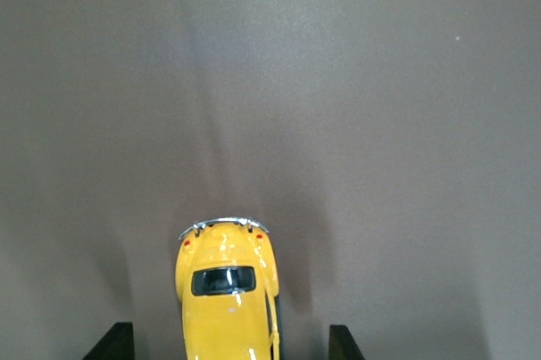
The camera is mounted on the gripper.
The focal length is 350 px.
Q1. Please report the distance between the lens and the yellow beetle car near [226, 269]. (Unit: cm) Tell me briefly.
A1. 14.1 cm, roughly.

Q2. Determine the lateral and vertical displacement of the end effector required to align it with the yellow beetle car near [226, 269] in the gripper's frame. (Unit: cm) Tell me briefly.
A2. I'd say 0.2 cm to the left and 3.7 cm up.

